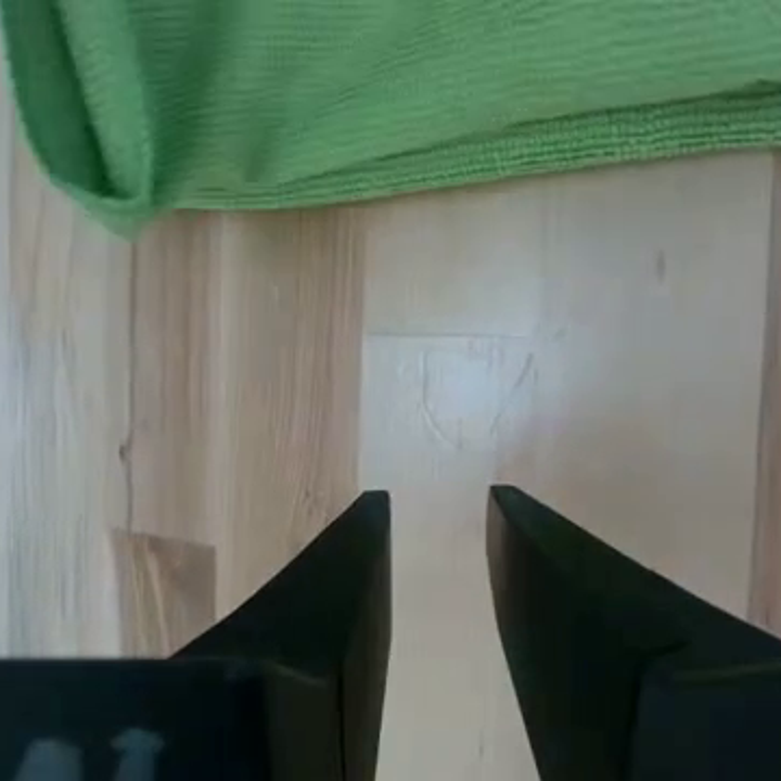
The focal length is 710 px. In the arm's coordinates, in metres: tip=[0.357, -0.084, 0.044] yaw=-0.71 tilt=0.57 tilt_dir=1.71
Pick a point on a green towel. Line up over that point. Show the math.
Green towel: pixel (211, 105)
Where the gripper would land: (529, 483)
Offset right in the picture ≈ -0.070 m
Offset up in the picture ≈ 0.093 m
Picture right, in the arm's axes = (cos(yaw), sin(yaw)) = (cos(-0.71), sin(-0.71)) = (0.758, -0.652)
Picture up, in the arm's axes = (-sin(yaw), cos(yaw)) = (0.652, 0.758)
Move = offset right · picture right + offset up · picture up = -0.070 · (0.758, -0.652) + 0.093 · (0.652, 0.758) = (0.008, 0.116) m
Goal = tip + move = (0.357, -0.084) + (0.008, 0.116) = (0.365, 0.032) m
Distance to move = √(0.008² + 0.116²) = 0.116 m
Lined up before the move (within 0.02 m)? 0.116 ≥ 0.02, so no
